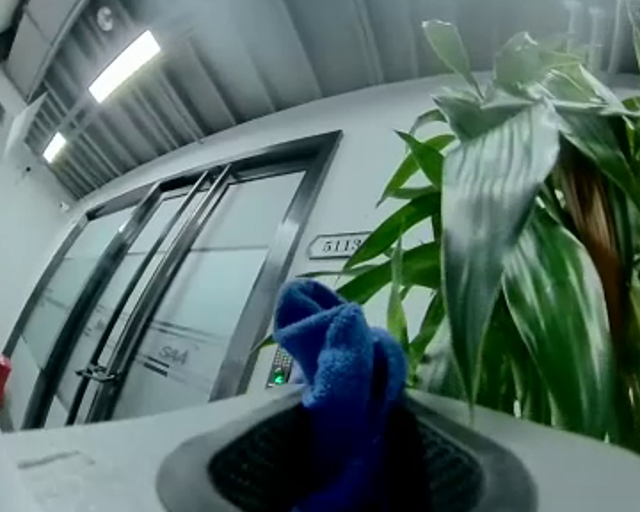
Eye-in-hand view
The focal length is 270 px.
How far does the camera sit from the surface at [296, 176]? Tell me briefly. Answer: Somewhere near 142 cm.
Is the surface at [287, 68] less than 100 cm out from the lens? (Y/N) Answer: N
how far the surface at [150, 150] from the surface at [296, 176]
Tell me briefly. Answer: approx 257 cm
How far off is the surface at [301, 112] from whoever took this picture? Tell me briefly. Answer: Estimated at 192 cm.
